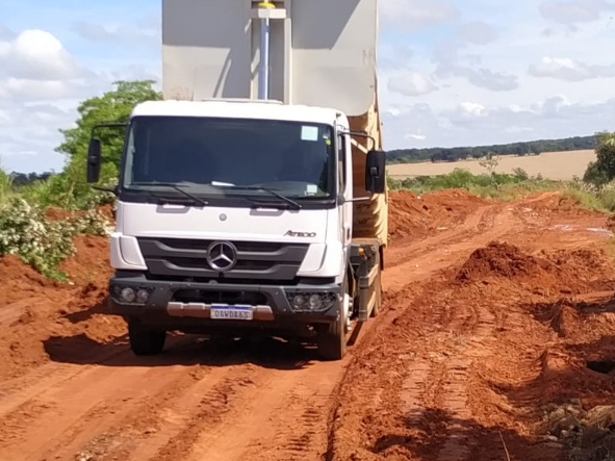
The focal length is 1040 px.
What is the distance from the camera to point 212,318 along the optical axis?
411 inches

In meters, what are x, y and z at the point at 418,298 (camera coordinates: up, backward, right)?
(-1.08, -16.60, 1.78)

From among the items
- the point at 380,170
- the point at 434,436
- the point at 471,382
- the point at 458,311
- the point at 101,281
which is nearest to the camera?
the point at 434,436

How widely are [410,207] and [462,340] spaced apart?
77.9ft

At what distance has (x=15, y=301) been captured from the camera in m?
15.8

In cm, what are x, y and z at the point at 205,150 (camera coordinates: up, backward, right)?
(81, -1065, -103)

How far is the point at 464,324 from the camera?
13.8 m

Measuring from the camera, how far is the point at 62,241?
18878mm

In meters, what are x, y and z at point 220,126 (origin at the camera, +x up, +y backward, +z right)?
(1.06, -10.72, -0.89)

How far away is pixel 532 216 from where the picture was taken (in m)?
39.0

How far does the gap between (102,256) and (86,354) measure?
829cm

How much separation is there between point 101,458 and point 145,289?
3.26 m

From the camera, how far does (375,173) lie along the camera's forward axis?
11549 millimetres

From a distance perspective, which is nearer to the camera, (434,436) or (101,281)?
(434,436)

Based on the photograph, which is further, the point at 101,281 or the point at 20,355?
the point at 101,281

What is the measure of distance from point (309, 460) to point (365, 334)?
20.1 ft

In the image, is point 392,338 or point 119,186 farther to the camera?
point 392,338

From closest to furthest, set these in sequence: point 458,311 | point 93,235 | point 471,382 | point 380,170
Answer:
point 471,382 → point 380,170 → point 458,311 → point 93,235

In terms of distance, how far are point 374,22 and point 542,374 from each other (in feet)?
14.5

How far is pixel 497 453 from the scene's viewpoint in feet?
23.7

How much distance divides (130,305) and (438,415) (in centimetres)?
362

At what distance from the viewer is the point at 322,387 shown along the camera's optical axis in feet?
32.8

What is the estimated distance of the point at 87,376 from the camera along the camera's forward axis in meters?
10.2
